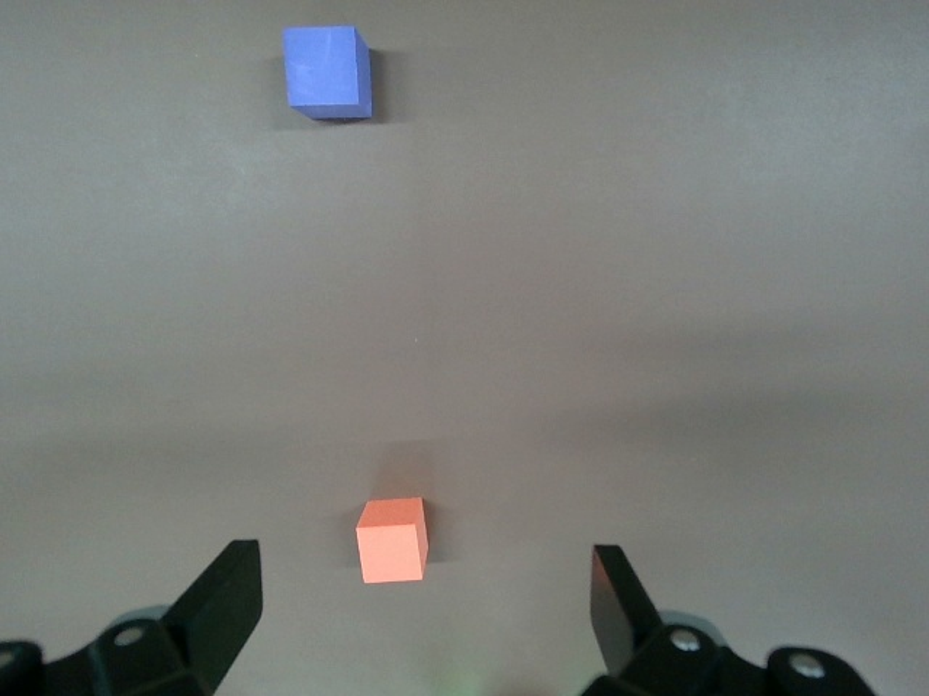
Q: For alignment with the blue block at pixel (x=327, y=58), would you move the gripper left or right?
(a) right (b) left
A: (b) left
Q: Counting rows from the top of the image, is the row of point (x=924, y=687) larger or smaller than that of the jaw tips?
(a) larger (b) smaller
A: (a) larger
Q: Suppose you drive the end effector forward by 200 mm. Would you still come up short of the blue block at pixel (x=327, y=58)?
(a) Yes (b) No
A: (a) Yes
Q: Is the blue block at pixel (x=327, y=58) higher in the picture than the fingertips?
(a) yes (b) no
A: (a) yes
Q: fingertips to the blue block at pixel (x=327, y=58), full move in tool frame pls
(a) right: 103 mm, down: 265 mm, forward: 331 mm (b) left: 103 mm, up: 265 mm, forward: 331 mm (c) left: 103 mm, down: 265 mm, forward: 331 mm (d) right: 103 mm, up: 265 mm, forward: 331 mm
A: (b) left: 103 mm, up: 265 mm, forward: 331 mm
